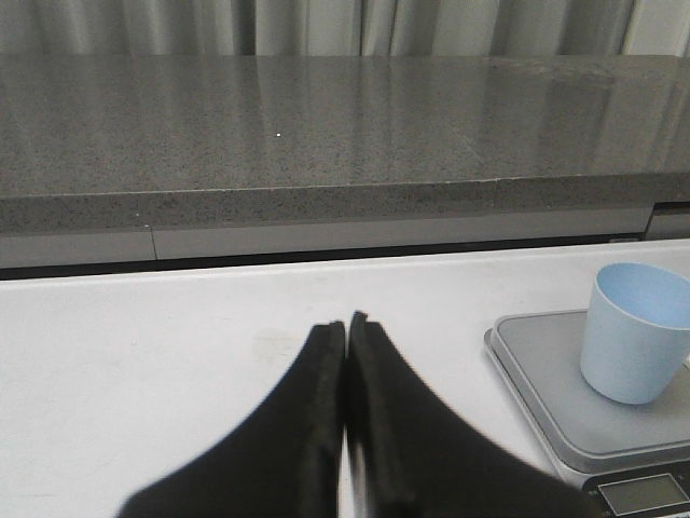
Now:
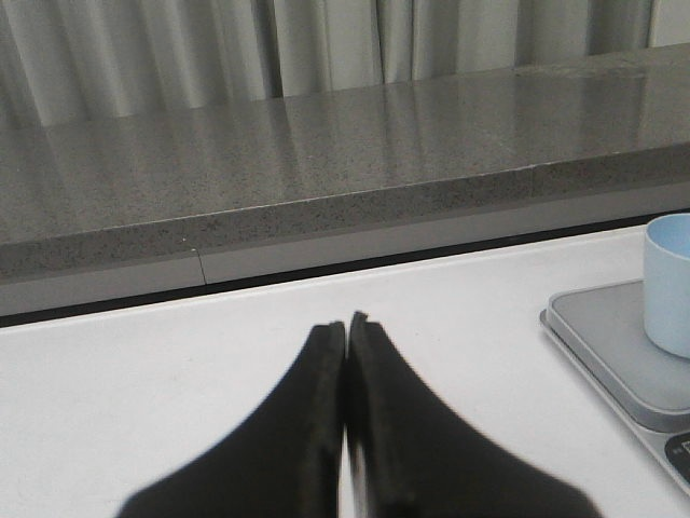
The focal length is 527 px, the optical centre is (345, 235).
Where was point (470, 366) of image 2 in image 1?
hidden
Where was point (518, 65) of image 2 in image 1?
[494, 53]
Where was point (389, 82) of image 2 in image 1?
[367, 55]
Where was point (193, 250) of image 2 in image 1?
[146, 226]
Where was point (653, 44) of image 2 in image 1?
[628, 50]
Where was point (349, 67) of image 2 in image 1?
[328, 33]
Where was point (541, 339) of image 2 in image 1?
[483, 358]
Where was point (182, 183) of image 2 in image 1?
[140, 150]
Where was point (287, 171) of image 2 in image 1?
[252, 149]
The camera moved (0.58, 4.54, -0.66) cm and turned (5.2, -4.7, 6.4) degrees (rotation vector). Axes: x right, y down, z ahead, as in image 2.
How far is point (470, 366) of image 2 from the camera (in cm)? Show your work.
In image 1: hidden, so can't triangulate
Depth by eye ≈ 44.2 cm
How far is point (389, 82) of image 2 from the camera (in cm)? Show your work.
In image 1: (367, 55)
Lens distortion: small
With the camera's turn undone = (367, 55) rotated by (-5.2, 4.7, -6.4) degrees = (392, 102)
Shift in y = 102 - 82 = 20 px
Pixels from centre = 102 - 235 = -133 px
Depth = (focal length · move down - pixels from centre · move ahead) / shift = (527 · 4.54 - (-133) · (-0.66)) / 20 = (2392.58 - 87.78) / 20 = 2304.8 / 20 = 115.2 cm
